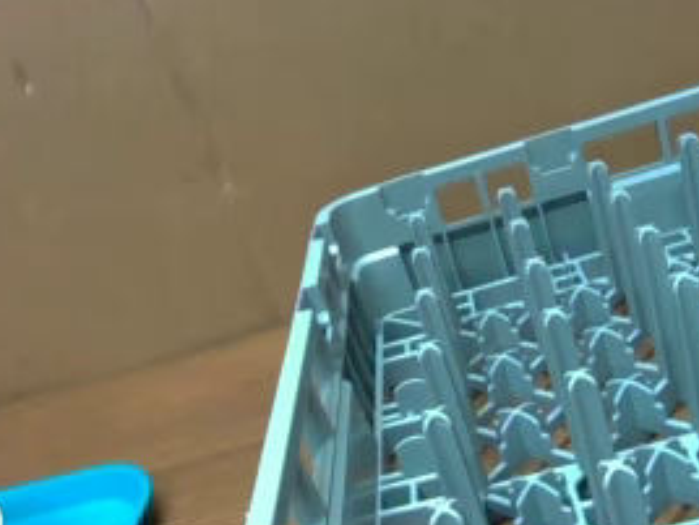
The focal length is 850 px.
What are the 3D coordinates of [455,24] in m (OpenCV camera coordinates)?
(0.069, -0.153, 0.556)

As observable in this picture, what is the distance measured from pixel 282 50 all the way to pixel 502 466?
0.319 m

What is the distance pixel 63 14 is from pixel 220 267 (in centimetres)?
19.9

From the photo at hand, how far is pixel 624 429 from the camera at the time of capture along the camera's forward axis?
381 millimetres

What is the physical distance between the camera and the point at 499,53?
56.0cm

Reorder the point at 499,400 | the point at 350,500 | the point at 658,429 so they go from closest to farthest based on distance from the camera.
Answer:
the point at 350,500
the point at 658,429
the point at 499,400

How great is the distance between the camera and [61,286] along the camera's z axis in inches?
25.64

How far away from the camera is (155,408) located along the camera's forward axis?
0.595 meters

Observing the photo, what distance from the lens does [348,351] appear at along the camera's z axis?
44.0 centimetres

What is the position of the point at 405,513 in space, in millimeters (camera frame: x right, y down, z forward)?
(26, 113, 375)

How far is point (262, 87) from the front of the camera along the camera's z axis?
0.580m

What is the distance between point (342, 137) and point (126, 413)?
247 millimetres

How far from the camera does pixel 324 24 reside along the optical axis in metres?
0.562

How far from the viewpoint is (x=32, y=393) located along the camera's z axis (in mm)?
691

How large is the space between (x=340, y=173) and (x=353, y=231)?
7.7cm

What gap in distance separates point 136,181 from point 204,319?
0.116 meters

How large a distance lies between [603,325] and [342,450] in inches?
7.37

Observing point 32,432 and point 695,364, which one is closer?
point 695,364

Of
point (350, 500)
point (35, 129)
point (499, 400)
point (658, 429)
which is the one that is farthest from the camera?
point (35, 129)

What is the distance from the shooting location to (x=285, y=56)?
0.571 m

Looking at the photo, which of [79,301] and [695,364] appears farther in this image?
[79,301]

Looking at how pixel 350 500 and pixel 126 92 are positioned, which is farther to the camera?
pixel 126 92

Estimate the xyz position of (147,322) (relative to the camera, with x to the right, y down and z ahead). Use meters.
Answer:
(-0.154, 0.047, 0.658)
